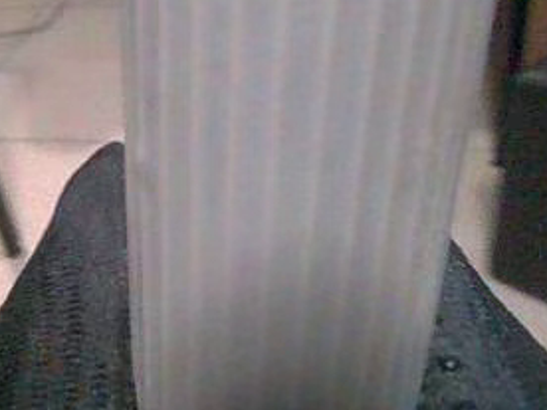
Is the separation between pixel (x=68, y=335) and the camera under 100 millimeters?
Answer:
Yep.
how about pixel (x=104, y=383), is it farther than 30 millimeters from the camera
Answer:
Yep.
From where this photo was taken, how far away is pixel (x=129, y=329)? (in mm) Answer in a sentence.
Answer:
The camera is separated from pixel (x=129, y=329) by 62 millimeters.
